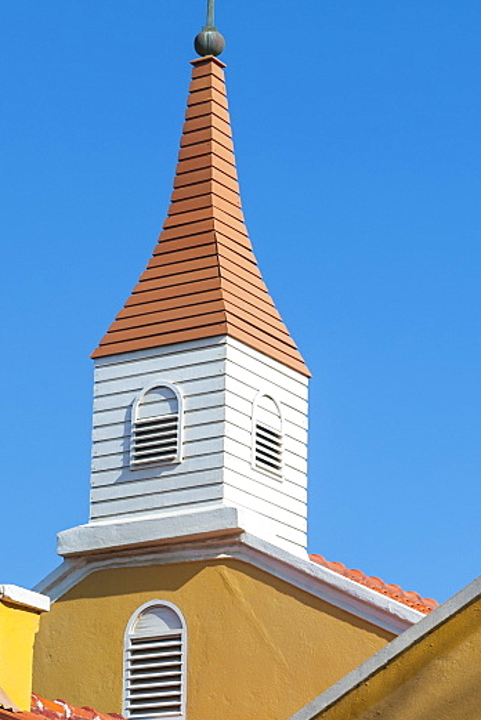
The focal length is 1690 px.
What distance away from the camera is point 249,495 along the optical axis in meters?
20.4

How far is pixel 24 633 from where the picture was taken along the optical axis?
10.8m

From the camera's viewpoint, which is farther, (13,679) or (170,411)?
(170,411)

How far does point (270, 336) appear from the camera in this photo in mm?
21847

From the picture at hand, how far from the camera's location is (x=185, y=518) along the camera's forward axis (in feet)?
64.7

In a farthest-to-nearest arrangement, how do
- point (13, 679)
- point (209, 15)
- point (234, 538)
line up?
point (209, 15)
point (234, 538)
point (13, 679)

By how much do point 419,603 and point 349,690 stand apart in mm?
8538

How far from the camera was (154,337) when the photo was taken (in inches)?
849

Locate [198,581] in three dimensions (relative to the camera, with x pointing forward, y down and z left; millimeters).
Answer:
(19511, 2571, 490)

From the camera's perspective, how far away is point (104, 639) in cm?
1998

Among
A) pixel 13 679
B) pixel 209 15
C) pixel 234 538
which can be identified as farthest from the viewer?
pixel 209 15

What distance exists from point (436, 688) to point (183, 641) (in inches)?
360

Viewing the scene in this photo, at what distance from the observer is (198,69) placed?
24554 millimetres

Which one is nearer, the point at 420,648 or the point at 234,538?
the point at 420,648

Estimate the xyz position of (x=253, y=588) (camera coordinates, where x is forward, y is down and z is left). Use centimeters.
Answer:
(1907, 259, -15)

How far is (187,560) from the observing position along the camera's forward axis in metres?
19.7

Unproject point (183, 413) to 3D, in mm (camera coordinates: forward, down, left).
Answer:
(20876, 666, 710)

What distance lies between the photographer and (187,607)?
763 inches

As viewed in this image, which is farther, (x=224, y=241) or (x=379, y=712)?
(x=224, y=241)

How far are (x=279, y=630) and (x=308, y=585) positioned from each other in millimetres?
614

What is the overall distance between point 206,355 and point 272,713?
4.88 metres

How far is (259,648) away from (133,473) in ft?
10.5

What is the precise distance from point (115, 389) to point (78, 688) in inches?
157
